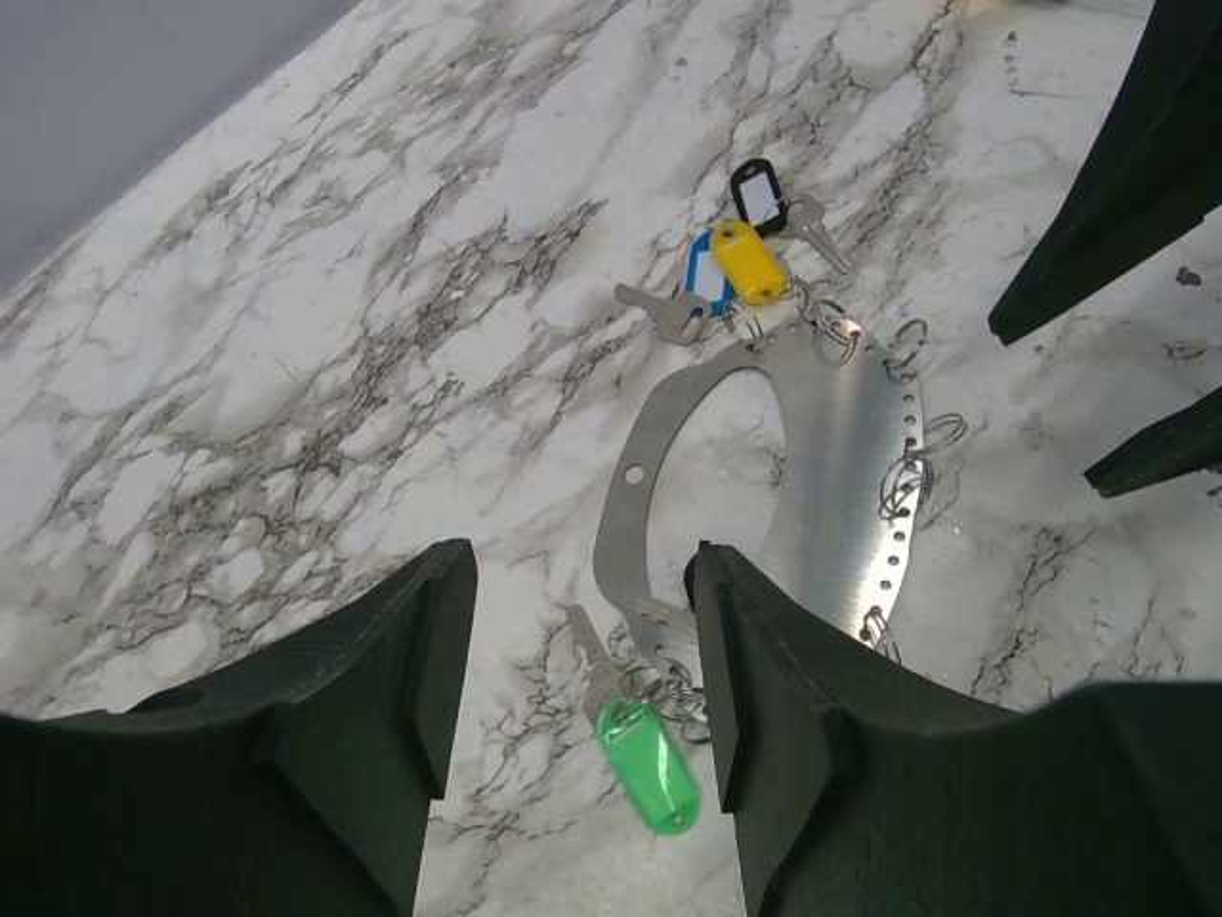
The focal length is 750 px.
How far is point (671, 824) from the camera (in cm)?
25.0
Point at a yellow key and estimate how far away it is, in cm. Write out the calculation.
Position in the image: (749, 266)
Endpoints: (726, 275), (769, 250)
Apparent span = √((769 - 726)² + (275 - 250)²) = 50 px
True span ≈ 2.2 cm
Distance from the camera = focal length · true span / apparent span = 750 · 2.2 / 50 = 33.0 cm
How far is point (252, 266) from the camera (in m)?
0.452
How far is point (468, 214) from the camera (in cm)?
41.5
